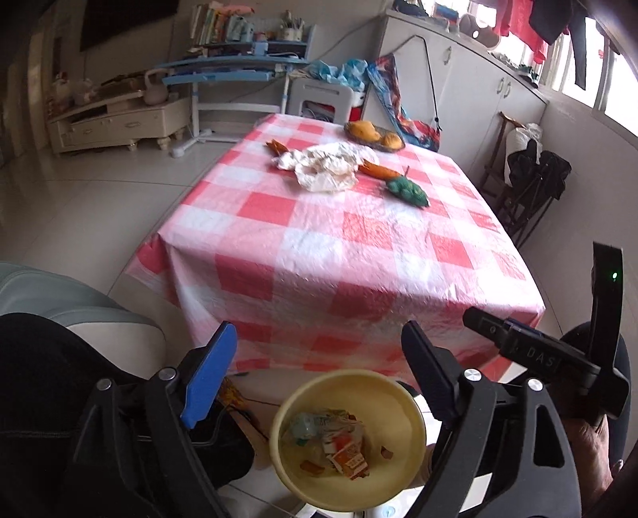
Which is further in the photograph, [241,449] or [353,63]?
[353,63]

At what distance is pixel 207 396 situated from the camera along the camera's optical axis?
74 mm

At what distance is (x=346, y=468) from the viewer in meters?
0.321

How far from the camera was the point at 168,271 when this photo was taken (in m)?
0.225

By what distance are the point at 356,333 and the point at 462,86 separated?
4.740ft

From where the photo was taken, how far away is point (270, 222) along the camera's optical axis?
24.0 cm

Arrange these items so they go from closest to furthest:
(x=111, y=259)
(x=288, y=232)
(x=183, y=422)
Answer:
(x=183, y=422) → (x=288, y=232) → (x=111, y=259)

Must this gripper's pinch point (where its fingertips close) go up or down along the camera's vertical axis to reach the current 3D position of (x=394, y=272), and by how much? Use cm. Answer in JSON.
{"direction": "up", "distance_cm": 2.2}

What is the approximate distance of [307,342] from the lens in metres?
0.300

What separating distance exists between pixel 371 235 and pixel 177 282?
0.693 feet

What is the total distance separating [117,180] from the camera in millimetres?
942

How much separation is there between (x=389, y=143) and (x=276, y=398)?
60.1 centimetres

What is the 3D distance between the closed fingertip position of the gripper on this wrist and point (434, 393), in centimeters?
7.4

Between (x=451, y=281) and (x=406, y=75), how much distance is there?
125.6cm

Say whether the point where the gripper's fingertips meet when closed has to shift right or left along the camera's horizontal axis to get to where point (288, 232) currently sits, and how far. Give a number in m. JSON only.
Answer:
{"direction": "left", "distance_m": 0.027}

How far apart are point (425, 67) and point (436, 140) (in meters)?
0.424

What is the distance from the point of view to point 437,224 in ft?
0.996

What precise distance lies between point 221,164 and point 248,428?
414mm

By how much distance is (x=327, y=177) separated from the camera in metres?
0.282

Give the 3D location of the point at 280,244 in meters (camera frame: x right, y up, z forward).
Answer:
(-0.034, 0.013, 0.220)

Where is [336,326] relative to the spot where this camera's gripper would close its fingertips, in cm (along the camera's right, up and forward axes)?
(2.1, -3.9, 12.8)

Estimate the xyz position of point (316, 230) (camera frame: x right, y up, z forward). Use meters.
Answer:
(-0.001, 0.029, 0.245)

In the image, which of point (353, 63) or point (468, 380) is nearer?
point (468, 380)

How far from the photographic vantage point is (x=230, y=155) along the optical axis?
332 millimetres

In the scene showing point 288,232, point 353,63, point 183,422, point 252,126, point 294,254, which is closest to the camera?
point 183,422

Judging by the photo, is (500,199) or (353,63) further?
(500,199)

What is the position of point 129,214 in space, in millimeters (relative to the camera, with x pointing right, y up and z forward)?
(-780, 183, 792)
